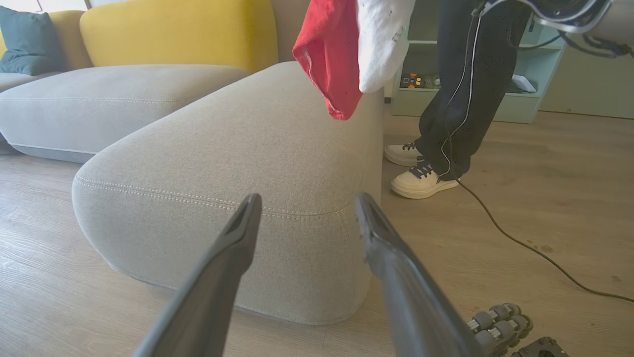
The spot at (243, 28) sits 108.1 centimeters from the camera.
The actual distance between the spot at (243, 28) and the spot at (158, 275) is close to 104.9 centimeters.
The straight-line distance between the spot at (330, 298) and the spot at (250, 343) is 25.3 centimeters.
